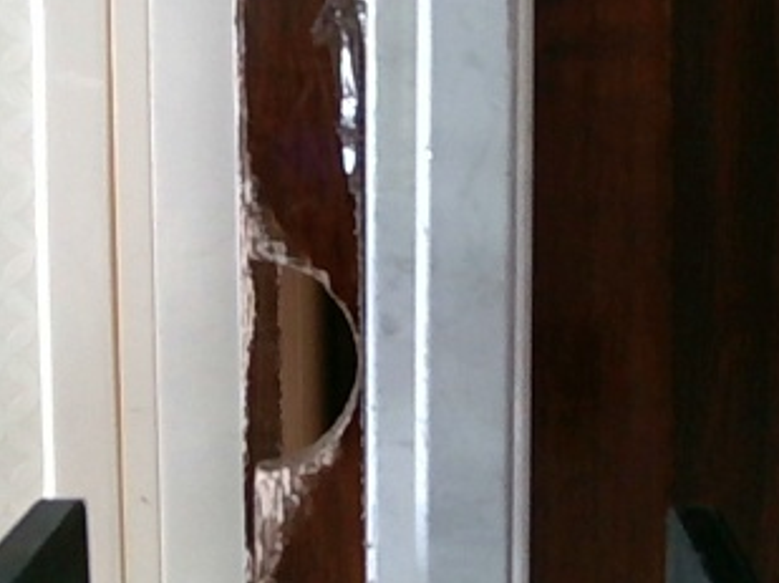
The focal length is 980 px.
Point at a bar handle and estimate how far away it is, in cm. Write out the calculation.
Position in the image: (447, 268)
Endpoints: (364, 253), (530, 253)
Apparent size = 530 − 364 = 166 px
Actual size ≈ 2.6 cm
Depth = focal length × actual size / apparent size = 980 × 2.6 / 166 = 15.3 cm
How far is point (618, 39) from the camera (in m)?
0.17
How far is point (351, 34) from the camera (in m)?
0.18
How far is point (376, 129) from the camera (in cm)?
15.3
